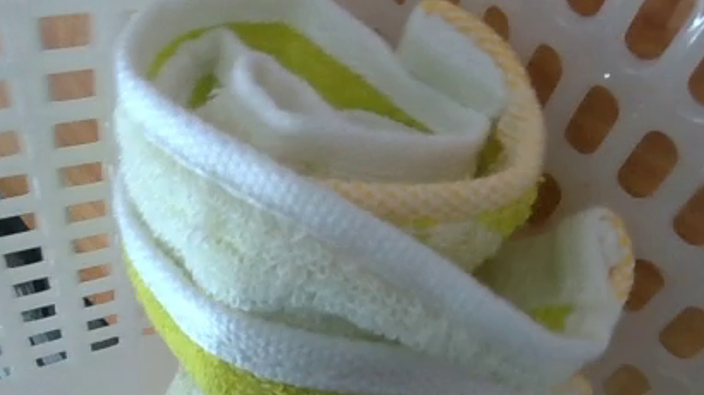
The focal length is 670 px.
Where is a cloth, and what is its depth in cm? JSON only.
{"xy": [327, 184], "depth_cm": 7.1}
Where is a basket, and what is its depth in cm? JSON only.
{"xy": [691, 16], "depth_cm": 8.1}
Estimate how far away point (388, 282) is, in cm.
7.1
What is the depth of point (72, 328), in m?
0.167
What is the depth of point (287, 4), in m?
0.096
